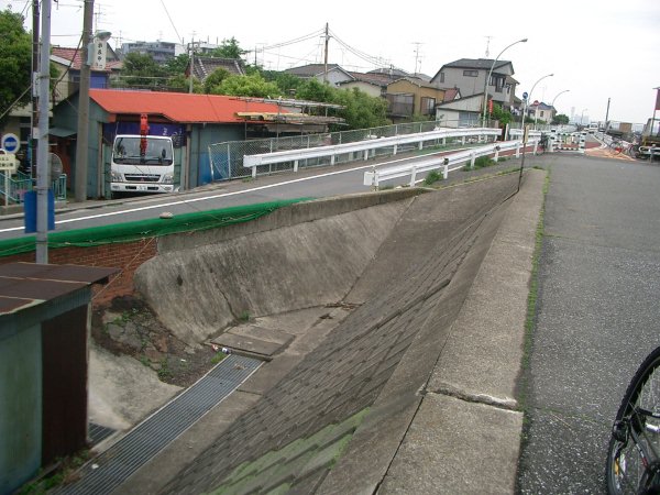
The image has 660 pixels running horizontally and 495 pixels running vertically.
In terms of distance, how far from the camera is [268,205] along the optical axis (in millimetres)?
14195

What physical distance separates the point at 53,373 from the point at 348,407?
12.5 ft

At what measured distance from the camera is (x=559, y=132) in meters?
48.3

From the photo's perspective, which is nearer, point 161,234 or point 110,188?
point 161,234

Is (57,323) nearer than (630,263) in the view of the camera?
Yes

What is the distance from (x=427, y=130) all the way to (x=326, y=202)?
20.5 meters

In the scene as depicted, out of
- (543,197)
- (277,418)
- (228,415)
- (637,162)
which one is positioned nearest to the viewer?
(277,418)

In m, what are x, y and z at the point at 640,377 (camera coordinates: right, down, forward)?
(1.79, 0.75, 3.53)

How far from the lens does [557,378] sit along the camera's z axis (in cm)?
527

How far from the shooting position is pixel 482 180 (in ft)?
61.2

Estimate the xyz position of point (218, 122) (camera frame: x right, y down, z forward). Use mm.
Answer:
(-4582, -5123, 25172)

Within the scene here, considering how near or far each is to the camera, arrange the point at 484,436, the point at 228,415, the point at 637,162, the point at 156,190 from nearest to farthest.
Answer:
the point at 484,436 < the point at 228,415 < the point at 156,190 < the point at 637,162

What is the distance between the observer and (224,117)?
85.3ft

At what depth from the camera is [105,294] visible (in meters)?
10.3

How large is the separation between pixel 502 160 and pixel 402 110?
31.8 meters

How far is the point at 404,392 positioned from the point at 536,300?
2.95 metres

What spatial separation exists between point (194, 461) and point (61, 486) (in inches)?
59.9

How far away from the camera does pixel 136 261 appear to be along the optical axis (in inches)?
431

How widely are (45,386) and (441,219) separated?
11.1m

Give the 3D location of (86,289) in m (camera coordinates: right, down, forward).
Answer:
(-2.99, 0.52, 7.52)

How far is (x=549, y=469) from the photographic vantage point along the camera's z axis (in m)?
3.99

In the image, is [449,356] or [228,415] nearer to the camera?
[449,356]

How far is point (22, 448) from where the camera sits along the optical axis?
22.1 ft
